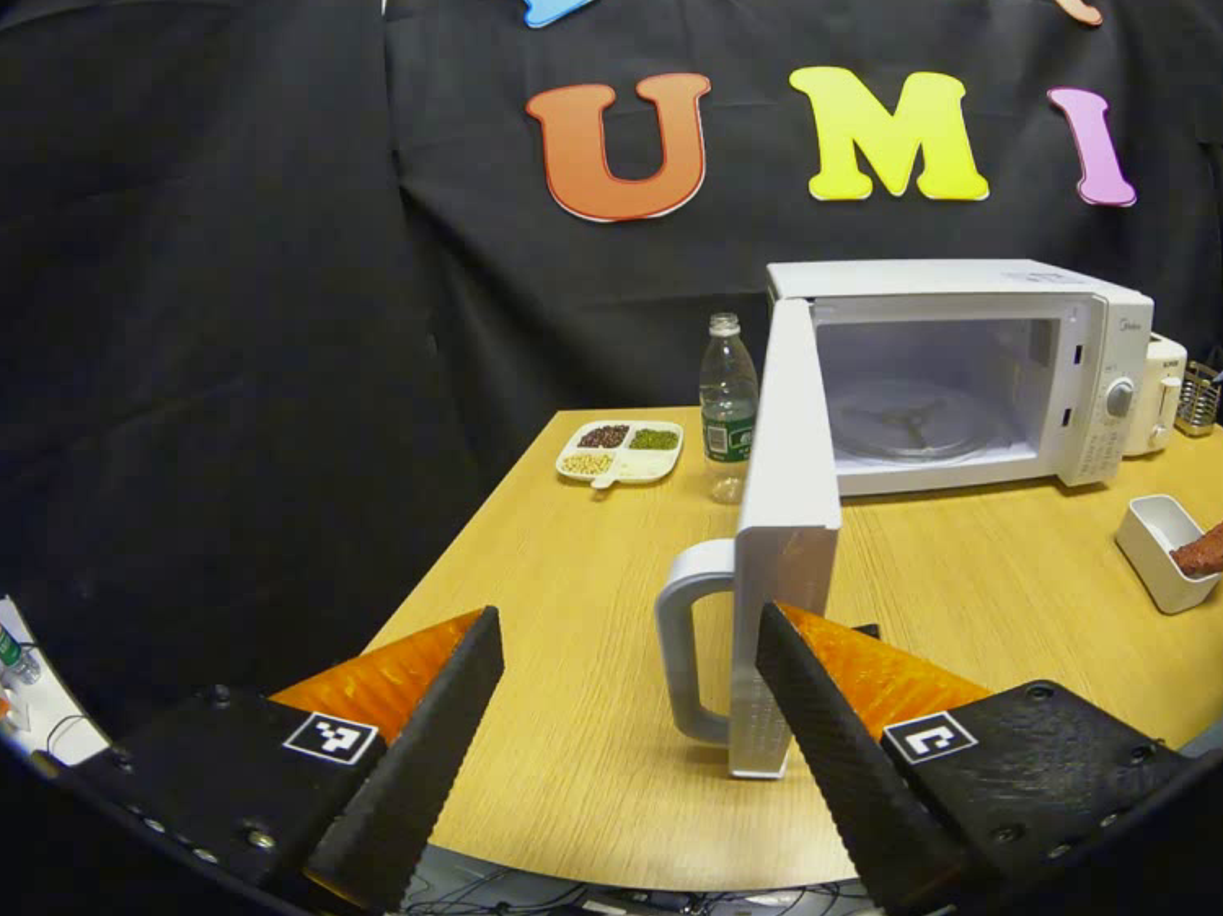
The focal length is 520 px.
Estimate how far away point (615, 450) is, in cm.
69.5
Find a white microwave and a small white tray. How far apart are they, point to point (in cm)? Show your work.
White microwave: pixel (984, 365), depth ≈ 61.1 cm
Small white tray: pixel (636, 463), depth ≈ 66.2 cm
Gap in the image plane ≈ 50.1 cm
Depth gap = 66.2 - 61.1 = 5.1 cm
Distance = sqrt(gap in the image plane^2 + depth gap^2) = sqrt(50.1^2 + 5.1^2) = 50.4 cm
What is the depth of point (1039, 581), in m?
0.347
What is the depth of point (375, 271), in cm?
79.7
